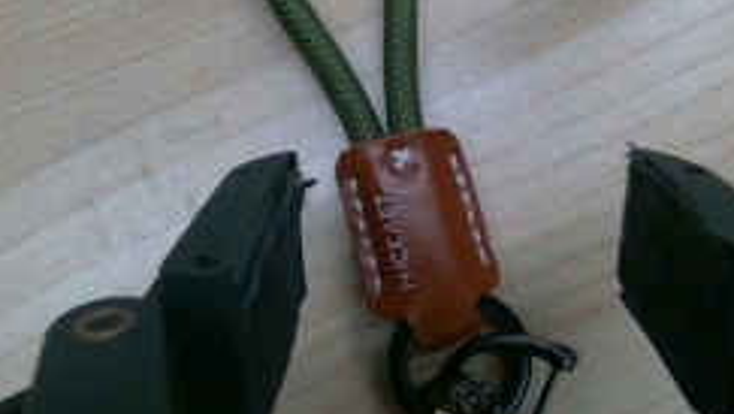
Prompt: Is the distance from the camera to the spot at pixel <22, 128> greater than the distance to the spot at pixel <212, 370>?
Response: yes

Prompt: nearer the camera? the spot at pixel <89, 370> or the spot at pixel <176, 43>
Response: the spot at pixel <89, 370>

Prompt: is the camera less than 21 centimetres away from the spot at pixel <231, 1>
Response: yes

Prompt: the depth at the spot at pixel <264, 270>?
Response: 7.8 centimetres

